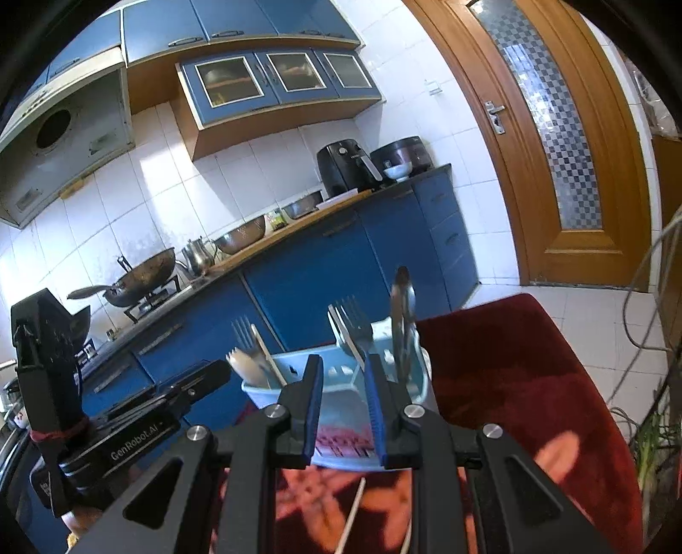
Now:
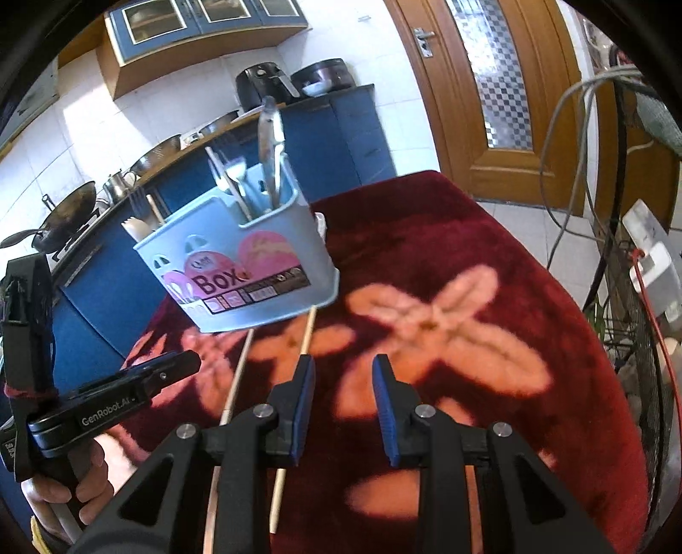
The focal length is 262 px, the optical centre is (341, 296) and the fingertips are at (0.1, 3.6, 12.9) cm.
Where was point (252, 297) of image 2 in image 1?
[367, 453]
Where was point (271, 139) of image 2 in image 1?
[404, 312]
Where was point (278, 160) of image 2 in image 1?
[409, 336]
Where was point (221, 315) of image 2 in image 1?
[330, 458]
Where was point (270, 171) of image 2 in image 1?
[401, 346]
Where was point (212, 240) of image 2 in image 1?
[343, 421]
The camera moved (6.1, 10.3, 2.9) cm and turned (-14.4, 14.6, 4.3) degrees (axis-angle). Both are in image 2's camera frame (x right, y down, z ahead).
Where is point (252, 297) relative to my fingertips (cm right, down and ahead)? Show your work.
Match in image 1: (367, 453)
Lens distortion: too large to triangulate
Estimated depth ≈ 25.2 cm
Right of the camera ≈ -9.0 cm
Down from the camera ≈ 0.1 cm
From the fingertips = (right, down, depth) − fingertips = (-9.0, 0.1, 25.2) − (0.1, 3.6, 12.9) = (-9.1, -3.5, 12.3) cm
Between the fingers? no
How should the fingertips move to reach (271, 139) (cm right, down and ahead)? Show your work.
Match in image 1: (404, 312)
Lens distortion: too large to triangulate
Estimated depth ≈ 20.6 cm
Right of the camera ≈ -6.5 cm
Down from the camera ≈ -14.6 cm
From the fingertips = (right, down, depth) − fingertips = (-6.5, -14.6, 20.6) − (0.1, 3.6, 12.9) = (-6.6, -18.2, 7.7) cm
Between the fingers? no
